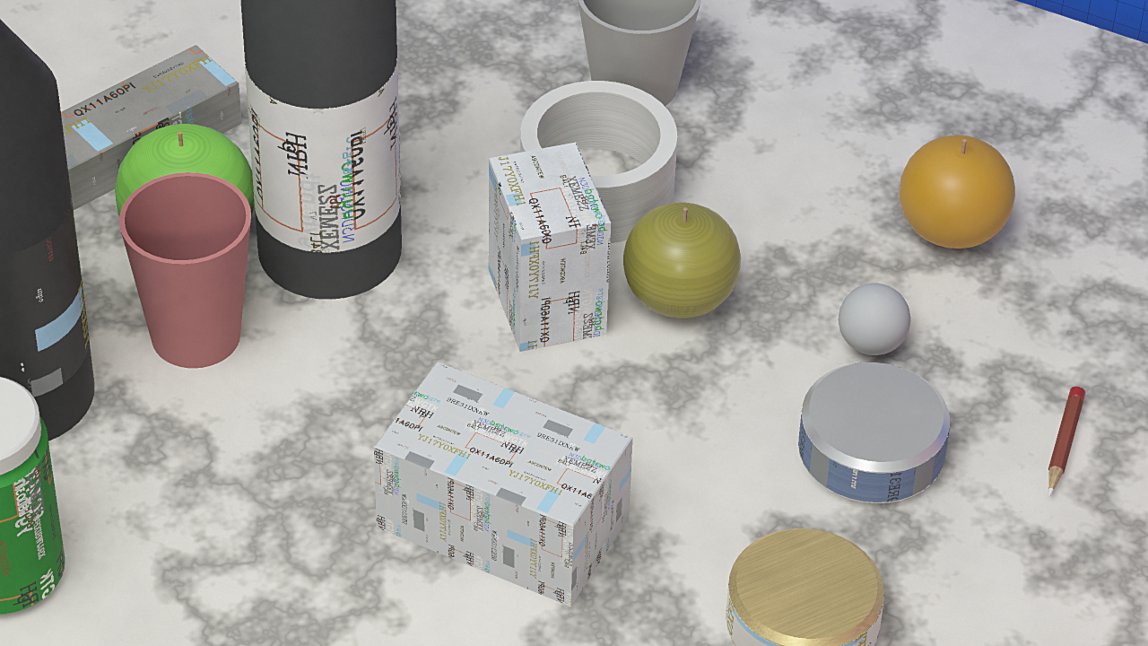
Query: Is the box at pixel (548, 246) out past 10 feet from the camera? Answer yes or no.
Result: No
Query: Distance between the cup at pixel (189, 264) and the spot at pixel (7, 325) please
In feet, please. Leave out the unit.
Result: 0.4
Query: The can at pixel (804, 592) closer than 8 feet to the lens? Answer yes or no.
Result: Yes
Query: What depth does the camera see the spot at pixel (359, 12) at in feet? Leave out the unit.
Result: 6.0
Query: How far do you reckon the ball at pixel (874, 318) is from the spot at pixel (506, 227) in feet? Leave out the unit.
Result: 0.7
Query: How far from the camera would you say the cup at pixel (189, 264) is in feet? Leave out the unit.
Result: 6.1
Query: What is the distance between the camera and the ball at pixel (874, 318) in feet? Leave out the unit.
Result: 6.3
